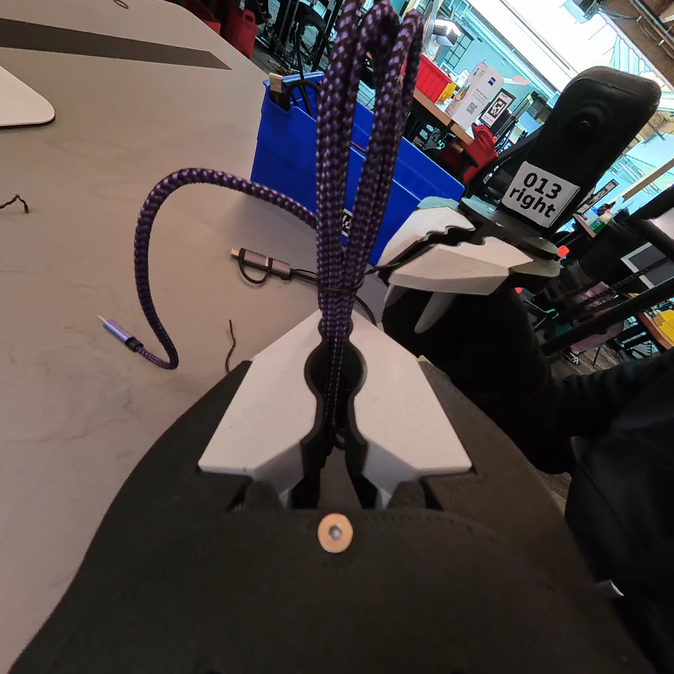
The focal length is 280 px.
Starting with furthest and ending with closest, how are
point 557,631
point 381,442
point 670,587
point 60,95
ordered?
point 60,95
point 670,587
point 381,442
point 557,631

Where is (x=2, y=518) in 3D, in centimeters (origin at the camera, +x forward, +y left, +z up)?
(11.9, 14.1, -7.7)

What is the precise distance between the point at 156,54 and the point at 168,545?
0.61 m

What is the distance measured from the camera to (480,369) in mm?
258

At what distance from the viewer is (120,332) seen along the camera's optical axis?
18.0 cm

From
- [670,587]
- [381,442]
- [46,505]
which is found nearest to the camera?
[381,442]

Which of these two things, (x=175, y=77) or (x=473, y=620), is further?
(x=175, y=77)

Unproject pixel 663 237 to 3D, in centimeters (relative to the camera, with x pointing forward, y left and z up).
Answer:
(40.5, -46.8, 14.3)

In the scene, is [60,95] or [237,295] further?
[60,95]

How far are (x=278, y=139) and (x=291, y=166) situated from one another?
0.03m

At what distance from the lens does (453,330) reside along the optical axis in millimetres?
226

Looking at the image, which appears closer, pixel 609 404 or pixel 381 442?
pixel 381 442

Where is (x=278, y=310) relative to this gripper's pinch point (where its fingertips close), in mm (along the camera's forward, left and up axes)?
(109, 54, 9)

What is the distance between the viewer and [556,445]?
0.31 metres

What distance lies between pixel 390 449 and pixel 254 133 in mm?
508

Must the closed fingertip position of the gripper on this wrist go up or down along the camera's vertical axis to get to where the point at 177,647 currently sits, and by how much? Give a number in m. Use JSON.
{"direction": "down", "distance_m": 0.057}

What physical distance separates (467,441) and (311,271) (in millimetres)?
271

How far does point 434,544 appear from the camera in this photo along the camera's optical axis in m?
0.05

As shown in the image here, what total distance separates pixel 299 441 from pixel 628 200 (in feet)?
24.14

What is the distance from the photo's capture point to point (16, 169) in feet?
0.68

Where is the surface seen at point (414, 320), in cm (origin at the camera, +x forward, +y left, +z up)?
(21.4, -5.9, 1.3)

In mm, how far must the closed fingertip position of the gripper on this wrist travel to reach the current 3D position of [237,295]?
130

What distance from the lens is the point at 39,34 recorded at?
0.991 ft

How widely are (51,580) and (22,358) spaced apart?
10.8 centimetres

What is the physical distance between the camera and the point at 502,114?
2.98 metres

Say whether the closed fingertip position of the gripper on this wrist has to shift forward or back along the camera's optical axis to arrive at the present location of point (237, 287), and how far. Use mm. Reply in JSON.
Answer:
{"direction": "forward", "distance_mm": 99}

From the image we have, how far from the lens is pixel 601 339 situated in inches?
87.09
